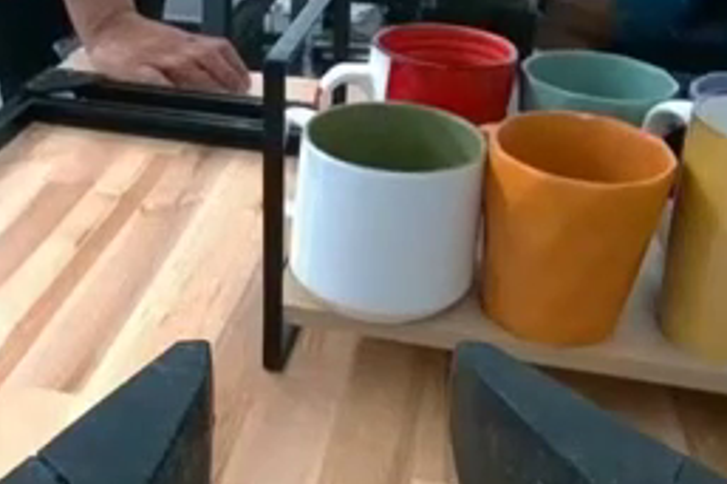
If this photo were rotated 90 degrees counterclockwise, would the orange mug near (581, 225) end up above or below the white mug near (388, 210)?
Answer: above
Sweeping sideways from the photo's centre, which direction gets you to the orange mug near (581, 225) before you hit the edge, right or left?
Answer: right
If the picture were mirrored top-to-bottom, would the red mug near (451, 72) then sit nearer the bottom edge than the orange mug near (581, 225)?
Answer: yes
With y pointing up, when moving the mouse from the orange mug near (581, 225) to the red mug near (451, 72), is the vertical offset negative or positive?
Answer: positive
